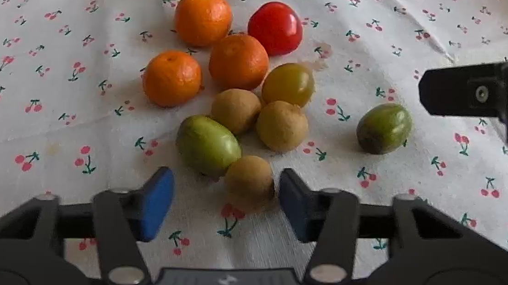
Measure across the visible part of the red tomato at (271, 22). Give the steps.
Real span: about 3.8 cm
Edges: (258, 9), (296, 48)
Span in the image = sqrt((296 - 258)^2 + (48 - 9)^2) = 54 px
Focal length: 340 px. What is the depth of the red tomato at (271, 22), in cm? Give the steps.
Distance from the camera = focal length * real span / span in the image = 340 * 3.8 / 54 = 23.9 cm
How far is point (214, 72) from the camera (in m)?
0.211
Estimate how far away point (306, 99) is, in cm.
20.0
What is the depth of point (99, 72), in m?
0.231
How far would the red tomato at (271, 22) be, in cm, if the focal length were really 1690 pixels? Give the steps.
Distance from the camera = focal length * real span / span in the image = 1690 * 3.8 / 54 = 118.9 cm
